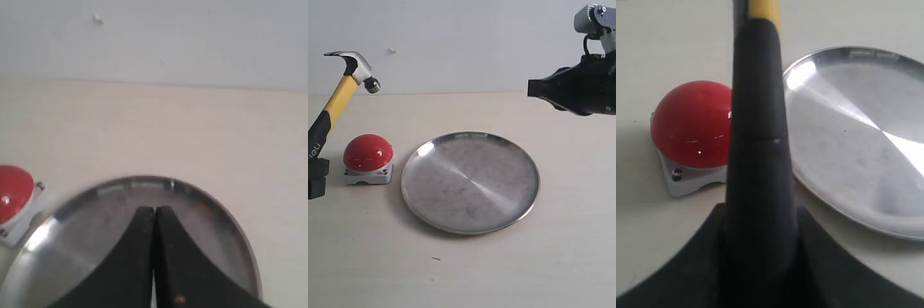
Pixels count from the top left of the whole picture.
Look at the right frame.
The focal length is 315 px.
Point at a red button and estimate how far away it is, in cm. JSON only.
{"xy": [693, 122], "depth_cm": 25.9}
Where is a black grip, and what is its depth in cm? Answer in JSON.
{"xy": [760, 160], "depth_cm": 8.8}
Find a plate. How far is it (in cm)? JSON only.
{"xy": [878, 137], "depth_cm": 35.6}
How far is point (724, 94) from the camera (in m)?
0.281
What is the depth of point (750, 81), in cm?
10.1
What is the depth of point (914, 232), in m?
0.285
